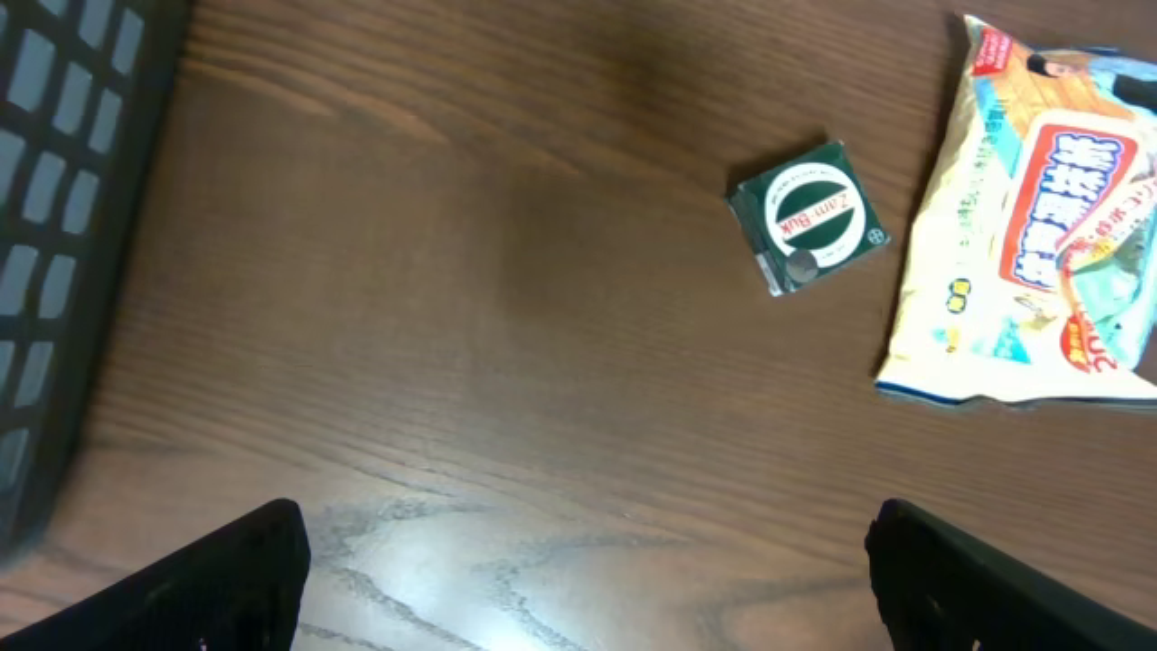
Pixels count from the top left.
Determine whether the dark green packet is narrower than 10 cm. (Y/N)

Y

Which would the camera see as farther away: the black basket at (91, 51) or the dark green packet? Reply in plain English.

Depth comparison of the black basket at (91, 51) and the dark green packet: the farther is the dark green packet.

